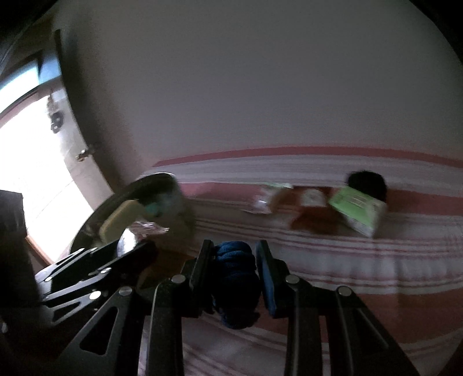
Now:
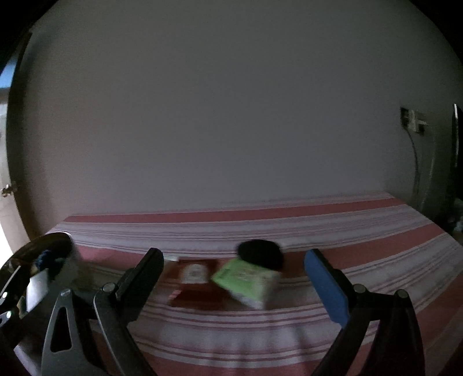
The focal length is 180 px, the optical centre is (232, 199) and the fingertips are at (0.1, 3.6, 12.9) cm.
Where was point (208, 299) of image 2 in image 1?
[324, 223]
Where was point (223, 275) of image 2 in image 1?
[339, 200]
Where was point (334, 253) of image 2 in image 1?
[427, 198]
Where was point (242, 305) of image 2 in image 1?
[353, 231]
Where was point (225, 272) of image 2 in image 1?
[340, 198]
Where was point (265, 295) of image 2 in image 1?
[376, 222]
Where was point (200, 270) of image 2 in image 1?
[317, 195]
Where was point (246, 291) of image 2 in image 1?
[360, 217]
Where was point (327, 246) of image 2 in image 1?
[421, 189]
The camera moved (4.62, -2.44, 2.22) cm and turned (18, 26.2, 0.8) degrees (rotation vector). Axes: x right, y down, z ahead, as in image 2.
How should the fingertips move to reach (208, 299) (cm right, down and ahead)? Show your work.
Same point in image 1: (324, 223)
Lens distortion: too large to triangulate
Depth: about 19.3 cm
Right of the camera: about -3.0 cm
Down from the camera: about 12.2 cm
From the fingertips = (right, down, depth) - fingertips = (-3.0, 12.2, 19.3) - (0.1, 3.6, 12.9) = (-3.1, 8.6, 6.4) cm
If I closed now, would that point be between the fingertips? no
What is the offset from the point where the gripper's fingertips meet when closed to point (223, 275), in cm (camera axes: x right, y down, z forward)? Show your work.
Same point in image 1: (339, 200)
Lens distortion: too large to triangulate
Depth: about 20.6 cm
Right of the camera: about -1.2 cm
Down from the camera: about 9.4 cm
From the fingertips = (right, down, depth) - fingertips = (-1.2, 9.4, 20.6) - (0.1, 3.6, 12.9) = (-1.3, 5.8, 7.7) cm
If I closed now, would that point be between the fingertips? no
